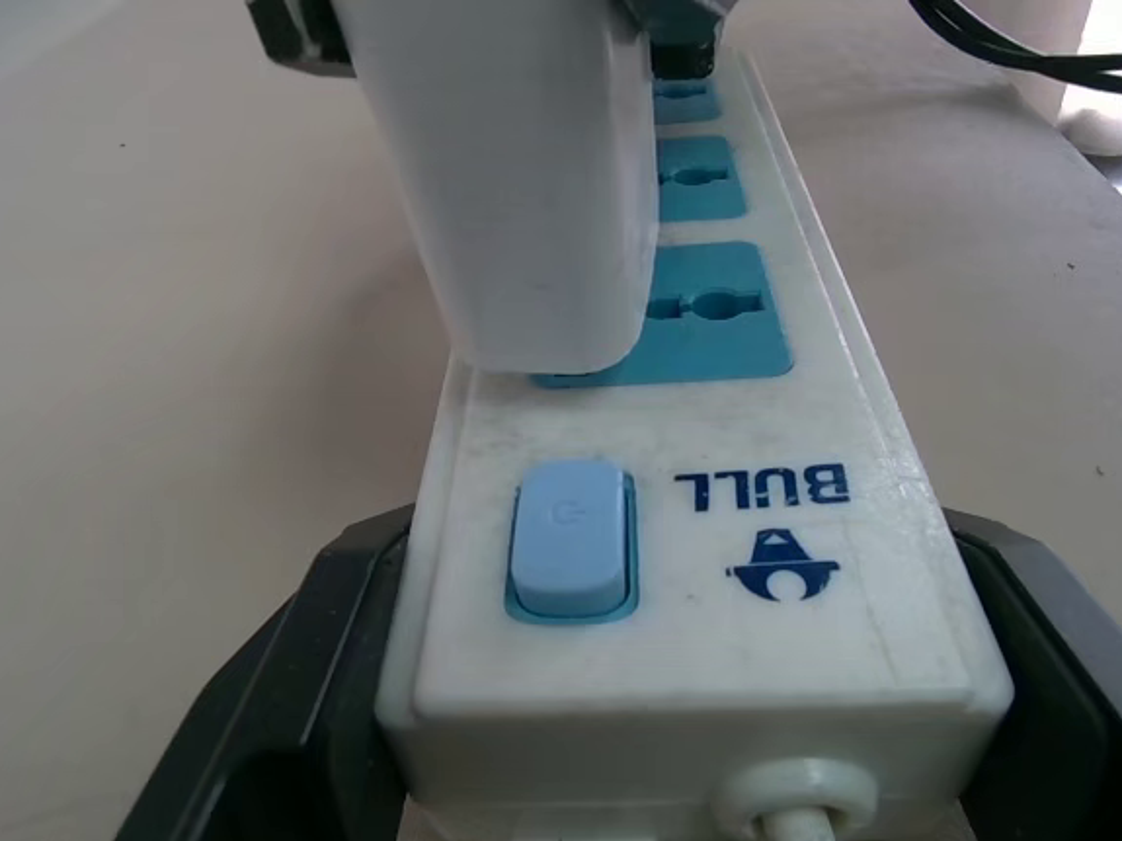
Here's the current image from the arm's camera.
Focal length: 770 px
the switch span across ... 1.1 centimetres
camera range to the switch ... 7.2 centimetres
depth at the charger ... 6.5 centimetres
